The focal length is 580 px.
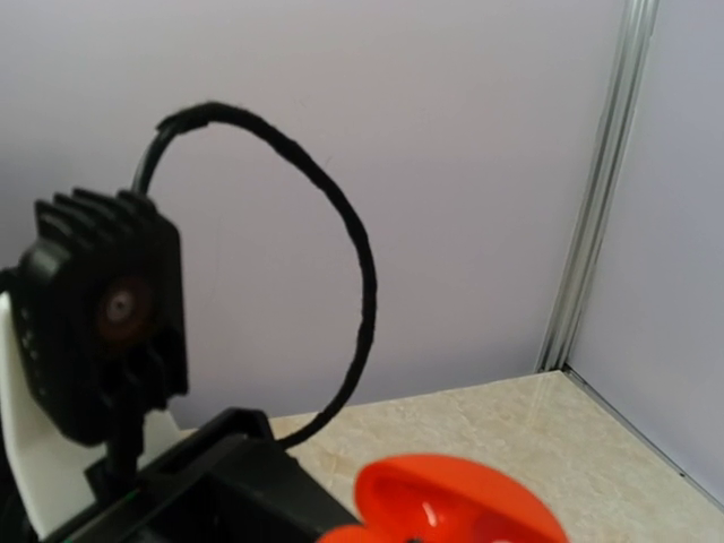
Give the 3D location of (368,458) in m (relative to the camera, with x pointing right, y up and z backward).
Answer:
(0.014, -0.212, -0.637)

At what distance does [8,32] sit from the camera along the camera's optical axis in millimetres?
453

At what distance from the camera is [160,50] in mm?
514

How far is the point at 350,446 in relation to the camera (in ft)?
2.142

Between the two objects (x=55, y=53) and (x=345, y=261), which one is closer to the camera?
(x=55, y=53)

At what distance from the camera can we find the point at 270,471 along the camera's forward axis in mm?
144

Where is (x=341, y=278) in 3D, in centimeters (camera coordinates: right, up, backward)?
(-1.8, -0.8, -70.1)

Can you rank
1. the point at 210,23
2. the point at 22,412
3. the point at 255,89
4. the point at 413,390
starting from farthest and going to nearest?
the point at 413,390, the point at 255,89, the point at 210,23, the point at 22,412

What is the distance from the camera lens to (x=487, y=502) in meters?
0.102

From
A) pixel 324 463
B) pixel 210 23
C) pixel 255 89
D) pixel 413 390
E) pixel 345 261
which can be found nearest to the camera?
pixel 210 23

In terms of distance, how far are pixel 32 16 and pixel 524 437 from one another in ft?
2.338

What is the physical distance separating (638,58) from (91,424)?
800mm

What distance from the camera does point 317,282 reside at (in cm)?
69.0

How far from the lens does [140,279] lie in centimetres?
11.8

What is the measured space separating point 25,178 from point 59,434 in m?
0.469

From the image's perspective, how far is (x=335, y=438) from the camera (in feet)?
2.177

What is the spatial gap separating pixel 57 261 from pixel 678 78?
0.769 metres

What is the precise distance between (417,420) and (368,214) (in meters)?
0.265

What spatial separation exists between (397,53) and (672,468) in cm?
60.8

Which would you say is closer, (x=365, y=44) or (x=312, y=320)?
(x=365, y=44)

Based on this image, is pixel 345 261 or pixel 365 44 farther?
pixel 345 261

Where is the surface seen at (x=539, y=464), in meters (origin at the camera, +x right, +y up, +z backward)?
(0.218, -0.229, -0.652)

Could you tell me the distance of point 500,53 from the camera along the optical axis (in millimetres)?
654
